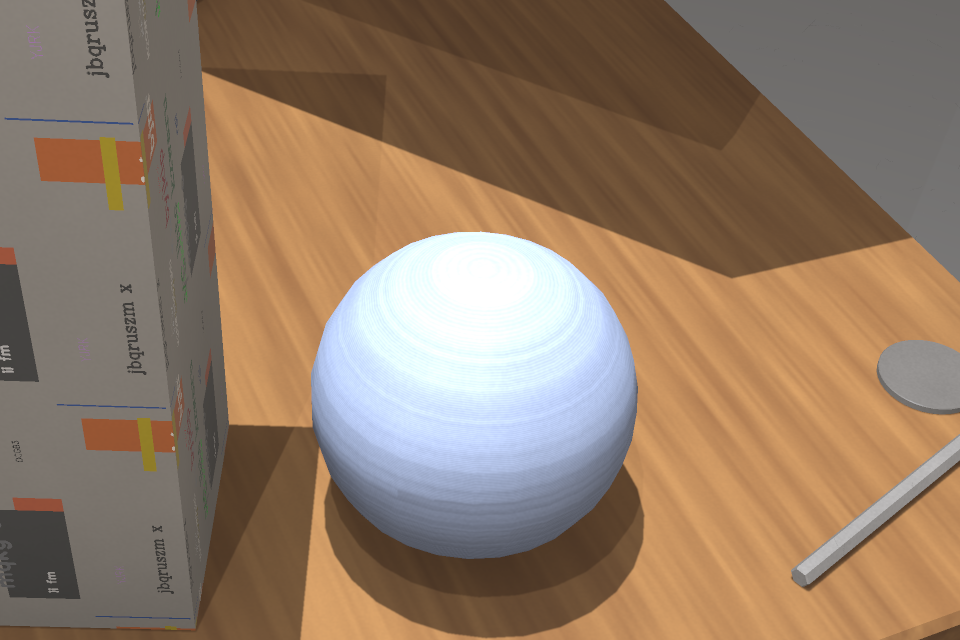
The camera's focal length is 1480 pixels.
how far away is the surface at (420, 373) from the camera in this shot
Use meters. Approximately 0.271 m.
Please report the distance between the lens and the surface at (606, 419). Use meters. It's about 0.281 m away.
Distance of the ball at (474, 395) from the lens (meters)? I'd say 0.269 m.
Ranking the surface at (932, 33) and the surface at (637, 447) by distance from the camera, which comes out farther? The surface at (932, 33).
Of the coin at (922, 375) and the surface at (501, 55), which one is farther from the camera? The surface at (501, 55), by depth.
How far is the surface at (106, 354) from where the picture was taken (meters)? Close to 0.245 m.
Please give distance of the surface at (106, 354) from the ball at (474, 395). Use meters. Roughly 0.066 m in a straight line.
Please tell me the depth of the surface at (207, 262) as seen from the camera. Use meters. Somewhere near 0.293 m.
